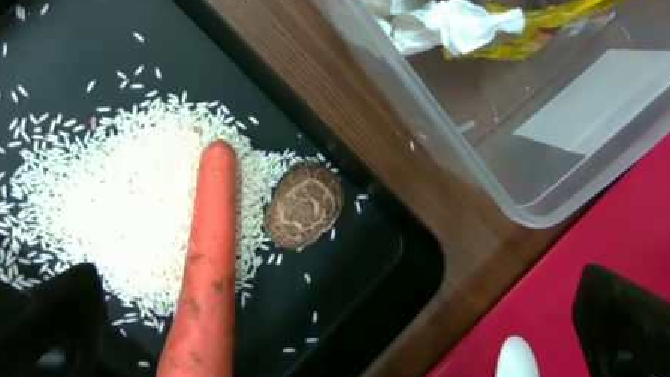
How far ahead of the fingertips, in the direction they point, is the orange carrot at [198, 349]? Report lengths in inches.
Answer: 3.7in
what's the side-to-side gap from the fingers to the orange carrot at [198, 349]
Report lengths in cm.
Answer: left 7.2cm
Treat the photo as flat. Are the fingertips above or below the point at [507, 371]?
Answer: above
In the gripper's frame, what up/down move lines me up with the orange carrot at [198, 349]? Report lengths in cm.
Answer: down 13.6cm
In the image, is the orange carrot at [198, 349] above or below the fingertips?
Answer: below
